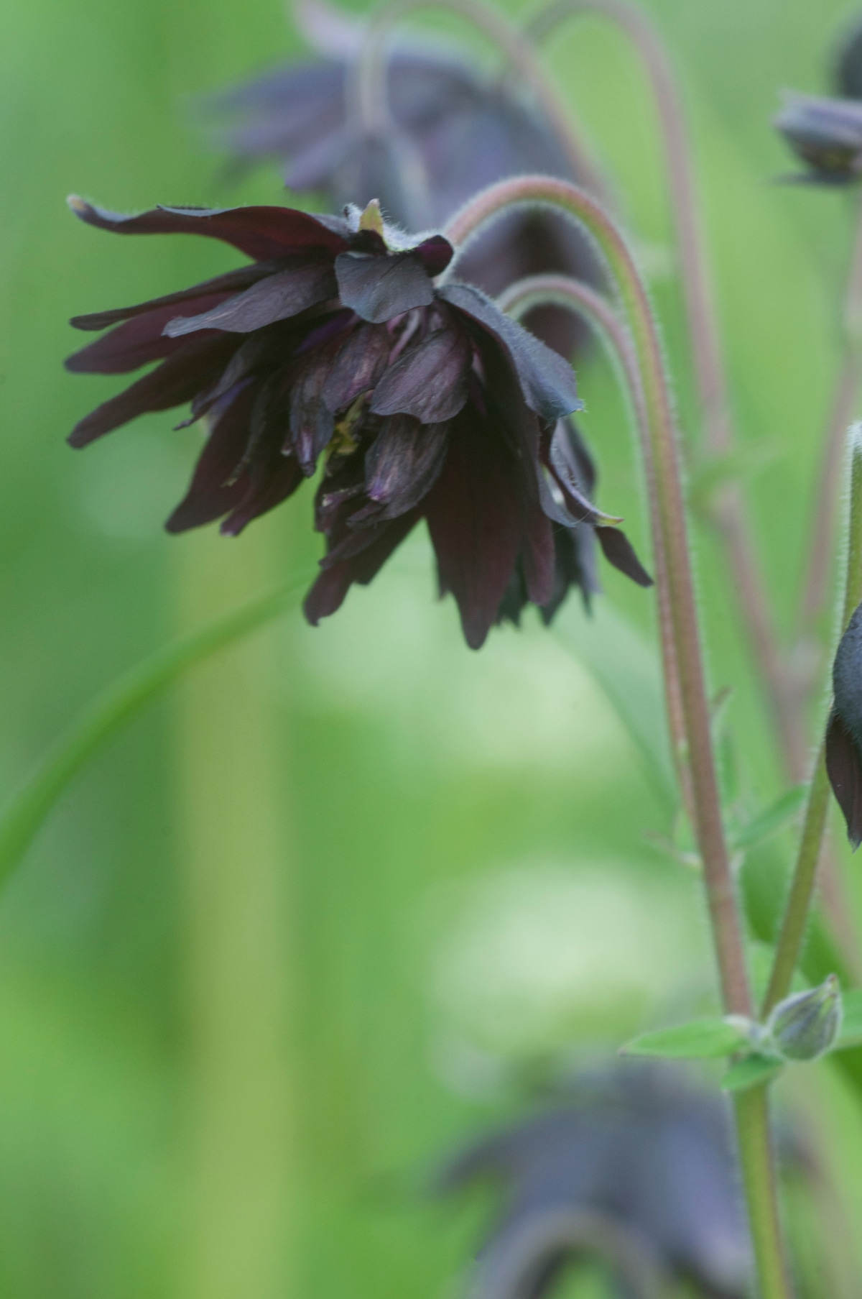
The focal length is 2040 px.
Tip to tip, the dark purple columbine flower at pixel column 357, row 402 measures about 49 millimeters.
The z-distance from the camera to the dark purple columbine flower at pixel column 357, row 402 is 150 millimeters.
